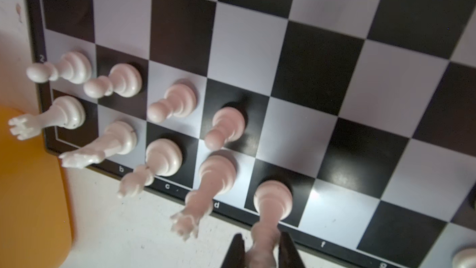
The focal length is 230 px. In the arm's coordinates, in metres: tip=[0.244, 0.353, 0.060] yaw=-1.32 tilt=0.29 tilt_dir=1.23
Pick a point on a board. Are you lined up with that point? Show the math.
Board: pixel (332, 20)
Spot straight below the gripper: (255, 245)
Error right in the image ≈ 0.024 m
Error up in the image ≈ 0.084 m
Image right, in the arm's axes = (cos(yaw), sin(yaw)) = (cos(-1.32), sin(-1.32)) = (0.248, -0.969)
Image up, in the arm's axes = (-sin(yaw), cos(yaw)) = (0.969, 0.248)
Move = error right × image right + error up × image up = 0.024 × (0.248, -0.969) + 0.084 × (0.969, 0.248) = (0.087, -0.002) m
Target = tip + move = (0.244, 0.353) + (0.087, -0.002) = (0.331, 0.351) m
Distance to move = √(0.087² + (-0.002)²) = 0.087 m
Lined up (within 0.02 m)? 0.087 ≥ 0.02, so no
